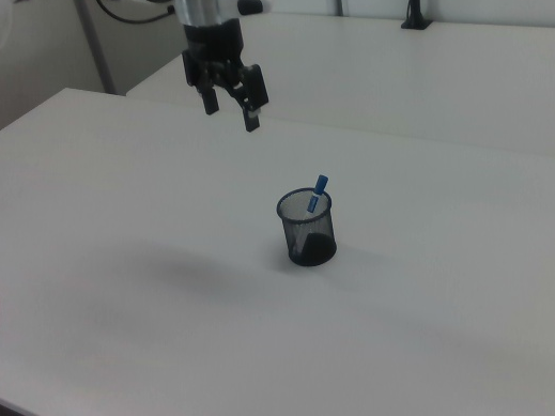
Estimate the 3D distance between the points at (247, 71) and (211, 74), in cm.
8.0
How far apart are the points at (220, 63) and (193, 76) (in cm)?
8.7
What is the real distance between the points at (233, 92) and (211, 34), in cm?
8.8
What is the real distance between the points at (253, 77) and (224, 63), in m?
0.049
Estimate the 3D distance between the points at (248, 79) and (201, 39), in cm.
8.1
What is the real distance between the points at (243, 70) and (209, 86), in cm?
12.0
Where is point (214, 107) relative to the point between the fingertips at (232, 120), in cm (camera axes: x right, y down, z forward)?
-3.1, -2.1, 2.4
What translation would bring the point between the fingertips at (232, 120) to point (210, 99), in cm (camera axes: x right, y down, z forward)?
-3.6, -3.1, 1.2
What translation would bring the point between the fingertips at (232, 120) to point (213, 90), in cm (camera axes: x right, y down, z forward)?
-3.1, -4.6, 1.1
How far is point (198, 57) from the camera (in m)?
0.877
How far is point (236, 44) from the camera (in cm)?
88.1
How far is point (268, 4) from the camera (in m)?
0.841
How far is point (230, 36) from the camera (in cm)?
86.7
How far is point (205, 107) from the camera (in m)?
0.982
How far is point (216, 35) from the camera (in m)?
0.855
